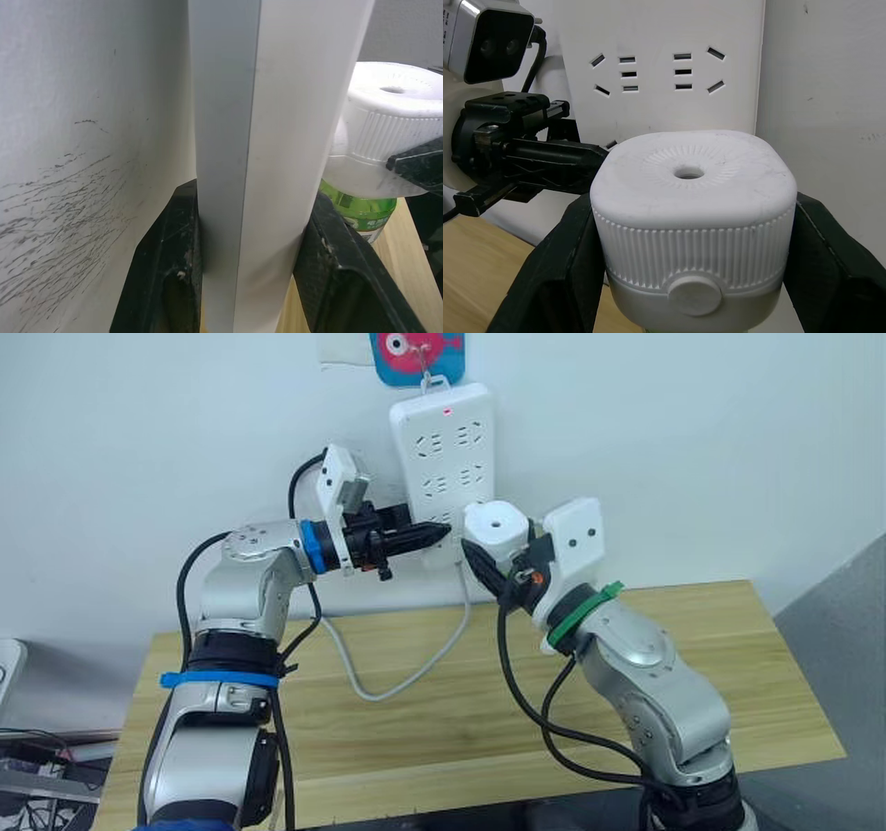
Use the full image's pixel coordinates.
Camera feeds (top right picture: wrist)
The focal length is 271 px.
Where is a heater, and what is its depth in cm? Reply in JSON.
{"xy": [692, 229], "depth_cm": 6.1}
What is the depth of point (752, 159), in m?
0.08
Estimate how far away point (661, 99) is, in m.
0.12
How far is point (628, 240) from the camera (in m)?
0.07
